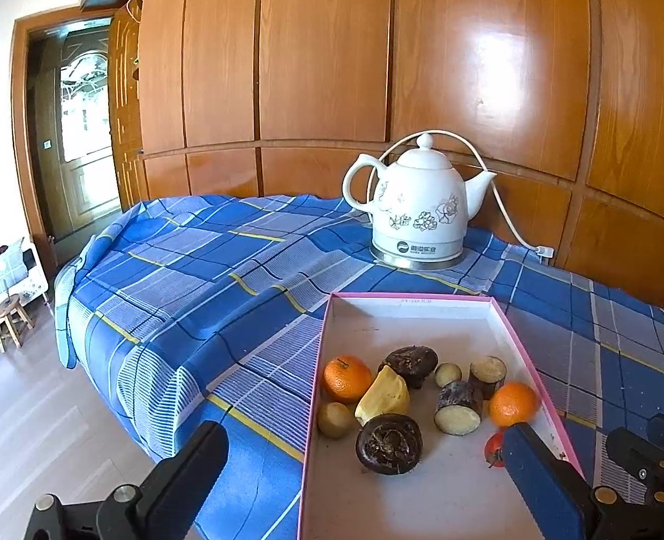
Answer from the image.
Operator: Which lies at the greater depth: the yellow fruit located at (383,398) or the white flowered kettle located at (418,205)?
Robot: white flowered kettle
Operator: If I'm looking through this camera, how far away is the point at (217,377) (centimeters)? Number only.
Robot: 28.8
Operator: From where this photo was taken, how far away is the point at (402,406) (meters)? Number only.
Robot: 0.227
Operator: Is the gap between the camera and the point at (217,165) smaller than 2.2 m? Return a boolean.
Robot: True
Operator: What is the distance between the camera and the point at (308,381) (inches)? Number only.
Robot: 11.1
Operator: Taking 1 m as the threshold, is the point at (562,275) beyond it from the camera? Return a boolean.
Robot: False
